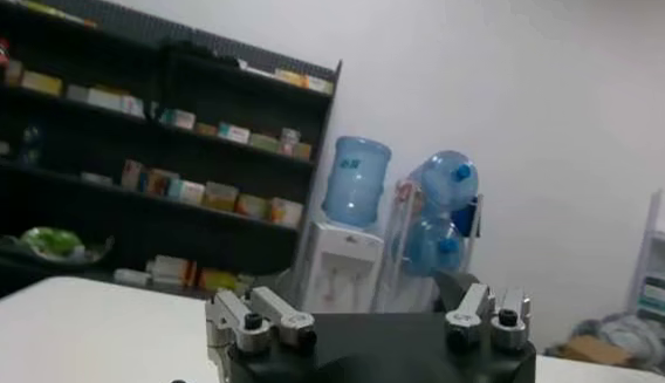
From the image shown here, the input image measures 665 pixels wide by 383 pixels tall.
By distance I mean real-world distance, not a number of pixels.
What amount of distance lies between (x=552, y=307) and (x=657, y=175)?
3.633 feet

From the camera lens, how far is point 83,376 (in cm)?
37.1

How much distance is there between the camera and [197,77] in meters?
1.882

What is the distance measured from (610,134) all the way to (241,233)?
2.277 m

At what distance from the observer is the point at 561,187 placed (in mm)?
2240

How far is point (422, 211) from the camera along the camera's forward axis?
1.857m

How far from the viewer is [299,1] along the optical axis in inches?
78.81

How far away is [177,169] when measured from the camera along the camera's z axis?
6.308 ft

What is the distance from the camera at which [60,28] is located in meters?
1.686

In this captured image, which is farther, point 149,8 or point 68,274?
point 149,8

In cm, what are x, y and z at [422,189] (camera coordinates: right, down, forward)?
(42.3, -1.1, 179.4)

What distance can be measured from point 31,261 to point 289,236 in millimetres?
1065

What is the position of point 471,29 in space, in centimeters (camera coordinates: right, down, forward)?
(79.4, -92.2, 214.2)

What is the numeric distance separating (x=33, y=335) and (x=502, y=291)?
2235mm

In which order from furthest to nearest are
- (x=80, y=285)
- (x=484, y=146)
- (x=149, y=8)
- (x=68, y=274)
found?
(x=484, y=146)
(x=149, y=8)
(x=68, y=274)
(x=80, y=285)

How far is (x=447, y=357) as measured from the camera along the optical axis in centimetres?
14.9

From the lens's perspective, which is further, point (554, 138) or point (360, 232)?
point (554, 138)

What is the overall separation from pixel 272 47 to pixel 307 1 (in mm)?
312

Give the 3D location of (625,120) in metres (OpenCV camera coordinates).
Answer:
(1.840, -0.447, 2.299)

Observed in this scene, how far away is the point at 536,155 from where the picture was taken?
221.3 cm

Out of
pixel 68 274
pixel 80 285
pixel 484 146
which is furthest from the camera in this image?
pixel 484 146

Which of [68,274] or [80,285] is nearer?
[80,285]

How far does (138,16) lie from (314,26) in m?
0.853
